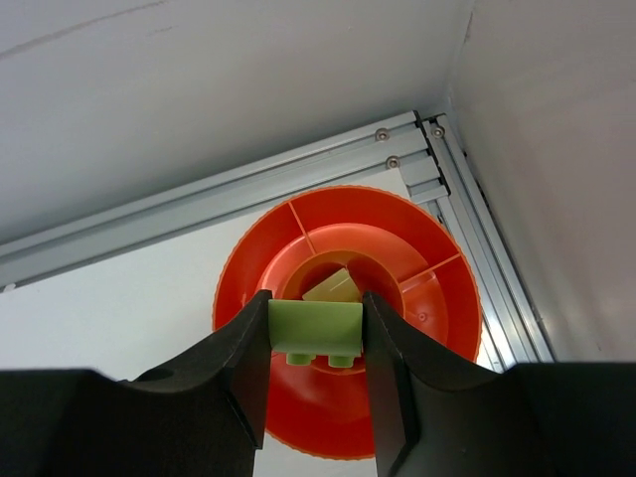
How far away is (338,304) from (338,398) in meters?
0.150

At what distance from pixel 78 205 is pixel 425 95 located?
33.4 cm

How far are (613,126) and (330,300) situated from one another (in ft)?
0.568

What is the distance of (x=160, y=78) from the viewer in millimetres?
247

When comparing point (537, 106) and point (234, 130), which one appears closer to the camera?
point (537, 106)

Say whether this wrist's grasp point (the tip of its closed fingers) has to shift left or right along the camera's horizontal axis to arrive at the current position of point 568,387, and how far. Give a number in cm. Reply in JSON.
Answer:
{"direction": "right", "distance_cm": 2.4}

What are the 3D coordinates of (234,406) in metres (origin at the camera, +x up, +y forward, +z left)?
(-0.032, 0.075, 0.018)

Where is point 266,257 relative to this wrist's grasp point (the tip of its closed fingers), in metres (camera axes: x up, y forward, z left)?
(0.012, 0.114, 0.036)

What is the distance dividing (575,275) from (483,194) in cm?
12.5

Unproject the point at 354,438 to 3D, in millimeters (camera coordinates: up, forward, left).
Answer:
(-112, 222, -17)

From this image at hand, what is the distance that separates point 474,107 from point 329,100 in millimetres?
123

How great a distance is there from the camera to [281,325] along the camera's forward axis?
0.437 feet

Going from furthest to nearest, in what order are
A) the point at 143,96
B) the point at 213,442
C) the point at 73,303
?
1. the point at 73,303
2. the point at 143,96
3. the point at 213,442

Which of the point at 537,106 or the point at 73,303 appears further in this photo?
the point at 73,303

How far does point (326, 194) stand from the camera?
0.772ft

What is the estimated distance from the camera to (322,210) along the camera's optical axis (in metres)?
0.249

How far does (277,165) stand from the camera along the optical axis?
0.361 metres

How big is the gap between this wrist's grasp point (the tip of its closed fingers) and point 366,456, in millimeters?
101

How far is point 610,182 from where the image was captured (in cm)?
20.9

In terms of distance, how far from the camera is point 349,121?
363 mm

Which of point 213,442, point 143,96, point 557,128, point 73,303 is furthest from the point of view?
point 73,303

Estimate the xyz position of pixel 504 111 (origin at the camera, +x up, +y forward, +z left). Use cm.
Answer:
(9.6, 28.4, -13.1)

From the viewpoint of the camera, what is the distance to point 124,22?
0.675 ft

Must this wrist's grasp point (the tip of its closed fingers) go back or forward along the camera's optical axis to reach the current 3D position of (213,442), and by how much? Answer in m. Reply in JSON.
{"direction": "back", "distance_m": 0.087}

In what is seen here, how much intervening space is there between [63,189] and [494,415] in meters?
0.374

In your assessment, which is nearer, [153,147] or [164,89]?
[164,89]

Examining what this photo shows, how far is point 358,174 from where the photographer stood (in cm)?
35.2
